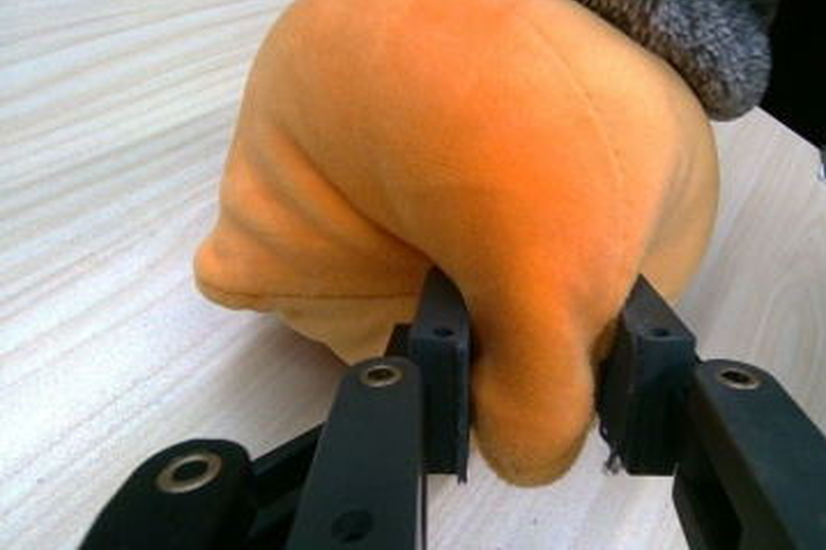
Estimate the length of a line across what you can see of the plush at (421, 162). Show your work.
Real size ≈ 9.9 cm
Endpoints: (245, 99), (697, 262)
Size in pixels = √((697 - 245)² + (262 - 99)²) = 480 px
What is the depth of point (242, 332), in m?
0.154
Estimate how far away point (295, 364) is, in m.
0.154
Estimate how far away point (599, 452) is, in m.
0.171
